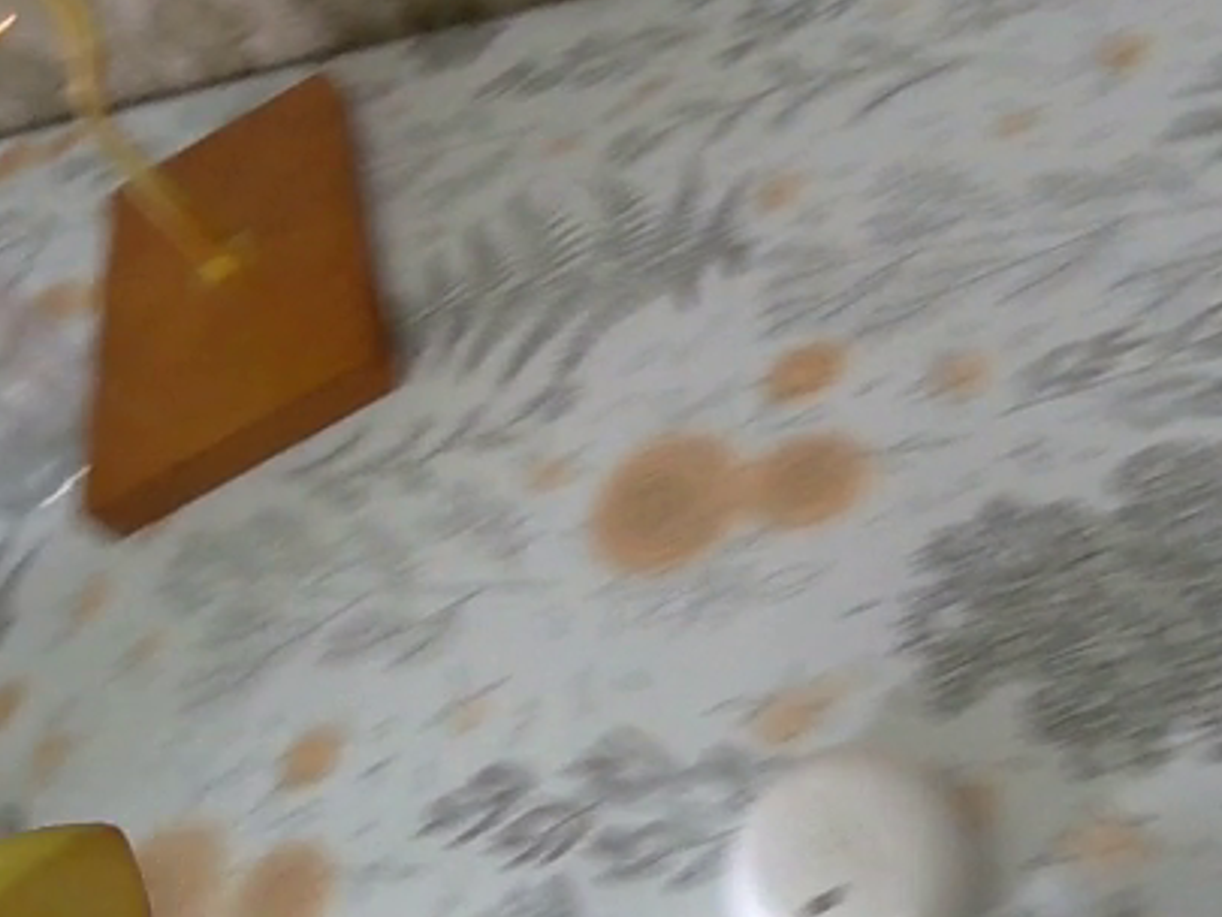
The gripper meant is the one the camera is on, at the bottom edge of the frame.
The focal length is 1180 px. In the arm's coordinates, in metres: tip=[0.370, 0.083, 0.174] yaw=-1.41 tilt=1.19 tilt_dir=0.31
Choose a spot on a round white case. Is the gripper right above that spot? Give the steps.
Round white case: at (849, 867)
Where the gripper would land: below the image
Gap right in the image ≈ -0.026 m
Gap up in the image ≈ 0.053 m
Image right, in the arm's axes = (cos(yaw), sin(yaw)) = (cos(-1.41), sin(-1.41)) = (0.160, -0.987)
Image up, in the arm's axes = (-sin(yaw), cos(yaw)) = (0.987, 0.160)
Move = gap right × image right + gap up × image up = -0.026 × (0.160, -0.987) + 0.053 × (0.987, 0.160) = (0.048, 0.034) m
Goal = tip + move = (0.370, 0.083) + (0.048, 0.034) = (0.418, 0.117) m
Distance to move = √(0.048² + 0.034²) = 0.059 m
Lined up (within 0.02 m)? 0.059 ≥ 0.02, so no
